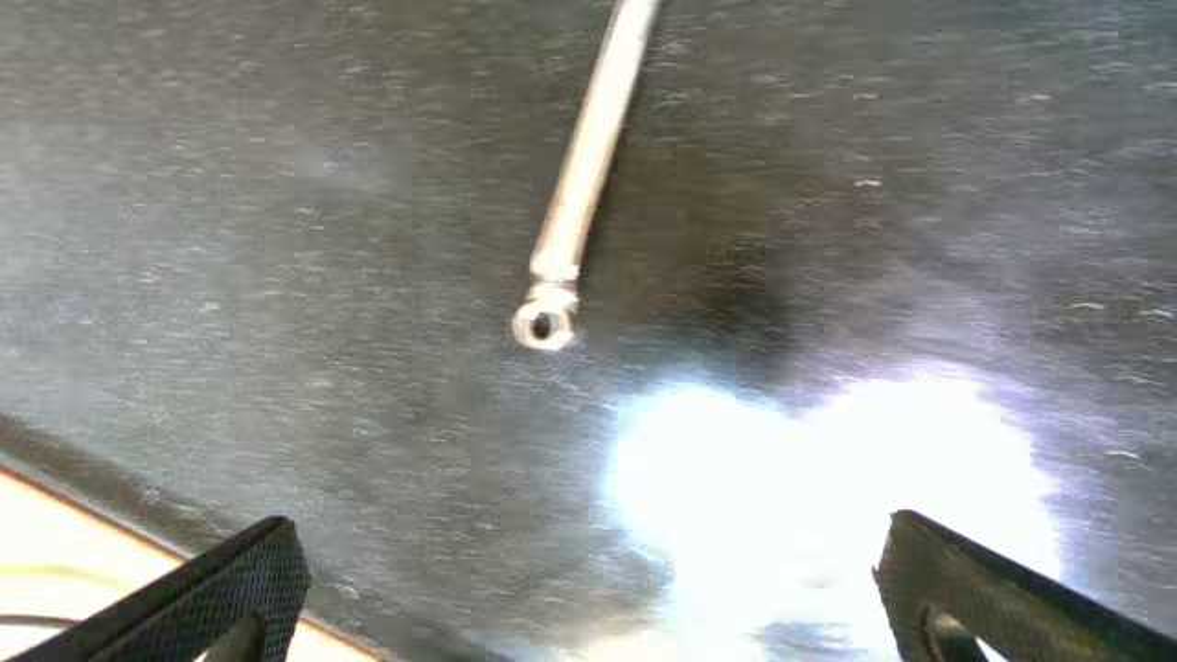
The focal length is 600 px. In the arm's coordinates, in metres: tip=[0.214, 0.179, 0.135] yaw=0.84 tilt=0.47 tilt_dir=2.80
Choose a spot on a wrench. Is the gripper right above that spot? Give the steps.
Wrench: at (541, 324)
Where the gripper would land: (662, 422)
Offset right in the picture ≈ -0.045 m
Offset up in the picture ≈ 0.035 m
Picture right, in the arm's axes = (cos(yaw), sin(yaw)) = (cos(0.84), sin(0.84)) = (0.667, 0.745)
Picture up, in the arm's axes = (-sin(yaw), cos(yaw)) = (-0.745, 0.667)
Move = offset right · picture right + offset up · picture up = -0.045 · (0.667, 0.745) + 0.035 · (-0.745, 0.667) = (-0.056, -0.010) m
Goal = tip + move = (0.214, 0.179) + (-0.056, -0.010) = (0.158, 0.169) m
Length of the move = √((-0.056)² + (-0.010)²) = 0.057 m
Lined up (within 0.02 m)? 0.057 ≥ 0.02, so no
